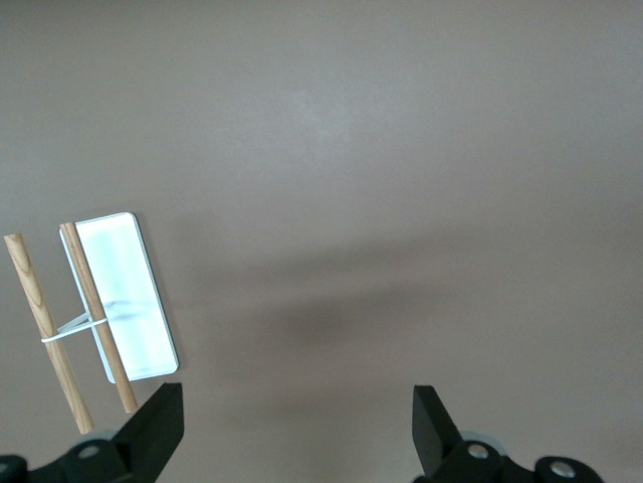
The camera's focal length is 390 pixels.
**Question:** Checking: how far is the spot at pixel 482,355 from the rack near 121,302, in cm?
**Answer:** Just about 52.6 cm.

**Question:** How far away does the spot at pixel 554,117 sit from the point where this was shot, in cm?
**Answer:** Roughly 49.9 cm from the viewpoint.

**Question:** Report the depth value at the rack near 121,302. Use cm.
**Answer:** The depth is 55.3 cm.

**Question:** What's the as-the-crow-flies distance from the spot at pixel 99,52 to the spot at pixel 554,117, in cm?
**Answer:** About 59.0 cm.

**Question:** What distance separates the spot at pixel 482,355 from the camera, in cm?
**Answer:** It's 56.2 cm away.

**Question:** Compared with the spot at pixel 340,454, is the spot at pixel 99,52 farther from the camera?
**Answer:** no

